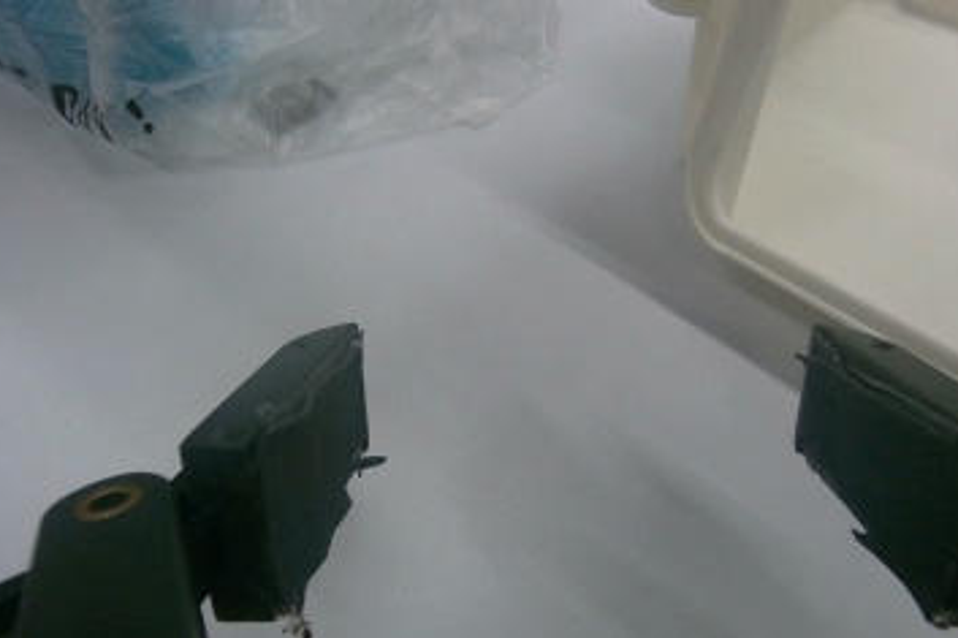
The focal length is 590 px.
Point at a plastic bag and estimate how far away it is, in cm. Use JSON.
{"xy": [199, 80], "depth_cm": 16.7}
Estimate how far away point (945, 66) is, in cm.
22.5
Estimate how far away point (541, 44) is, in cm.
22.3
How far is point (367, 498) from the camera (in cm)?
12.6
